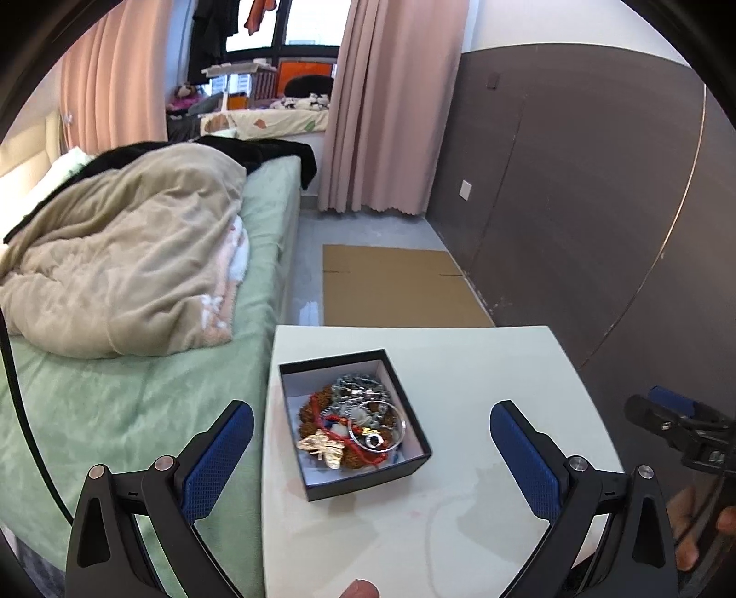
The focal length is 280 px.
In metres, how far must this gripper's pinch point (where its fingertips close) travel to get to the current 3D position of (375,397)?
0.140

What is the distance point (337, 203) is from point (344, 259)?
475mm

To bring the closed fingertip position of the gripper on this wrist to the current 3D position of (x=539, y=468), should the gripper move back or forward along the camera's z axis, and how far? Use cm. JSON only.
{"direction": "back", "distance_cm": 6.7}

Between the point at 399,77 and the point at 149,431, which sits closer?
the point at 149,431

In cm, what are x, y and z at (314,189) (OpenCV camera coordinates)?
(-32.4, -76.3, 151.1)

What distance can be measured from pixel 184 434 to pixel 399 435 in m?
0.219

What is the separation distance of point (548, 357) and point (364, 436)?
31.7 cm

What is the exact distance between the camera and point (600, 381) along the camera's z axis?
57.7 centimetres

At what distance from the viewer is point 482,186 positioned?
44.53 inches

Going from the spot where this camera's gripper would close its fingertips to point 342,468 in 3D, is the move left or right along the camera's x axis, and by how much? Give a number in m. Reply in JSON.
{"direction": "left", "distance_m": 0.025}

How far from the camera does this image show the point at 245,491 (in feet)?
0.679

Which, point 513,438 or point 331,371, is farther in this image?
point 331,371

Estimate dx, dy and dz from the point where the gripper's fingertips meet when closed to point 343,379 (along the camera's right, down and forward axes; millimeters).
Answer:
(-26, 24, 141)

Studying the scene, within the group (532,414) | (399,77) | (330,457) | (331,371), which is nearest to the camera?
(330,457)

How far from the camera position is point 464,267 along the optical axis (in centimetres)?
134.1

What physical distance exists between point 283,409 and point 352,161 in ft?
4.917

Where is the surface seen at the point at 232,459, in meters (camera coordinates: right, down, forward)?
(-0.049, 0.049, 0.083)

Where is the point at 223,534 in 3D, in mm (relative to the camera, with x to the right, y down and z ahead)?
(-129, 189, 170)

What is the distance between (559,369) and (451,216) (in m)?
1.266

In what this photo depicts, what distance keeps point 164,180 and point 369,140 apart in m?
1.224

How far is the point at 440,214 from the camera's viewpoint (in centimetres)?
157.6

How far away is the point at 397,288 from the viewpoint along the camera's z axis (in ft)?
3.913

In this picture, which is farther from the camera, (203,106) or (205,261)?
(203,106)

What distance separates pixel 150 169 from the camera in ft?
1.319

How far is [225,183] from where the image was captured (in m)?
0.538

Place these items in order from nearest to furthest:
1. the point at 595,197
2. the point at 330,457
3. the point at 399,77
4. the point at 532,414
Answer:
the point at 330,457 < the point at 532,414 < the point at 595,197 < the point at 399,77

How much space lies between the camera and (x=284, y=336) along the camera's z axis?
34.3 cm
